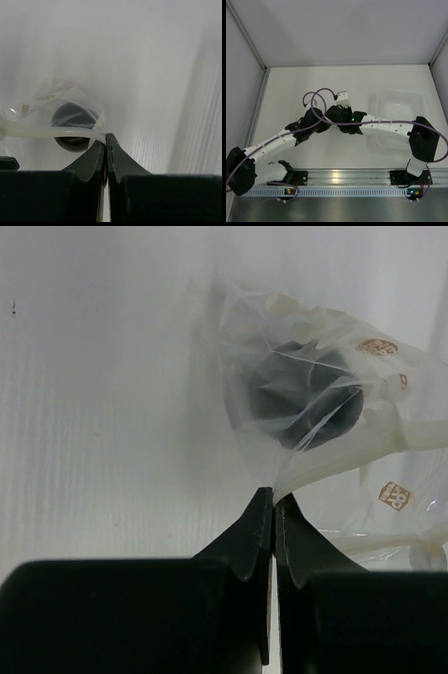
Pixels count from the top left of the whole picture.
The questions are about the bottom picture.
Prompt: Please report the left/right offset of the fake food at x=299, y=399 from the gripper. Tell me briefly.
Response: Laterally, the fake food at x=299, y=399 lies away from the gripper tips by 15 mm right.

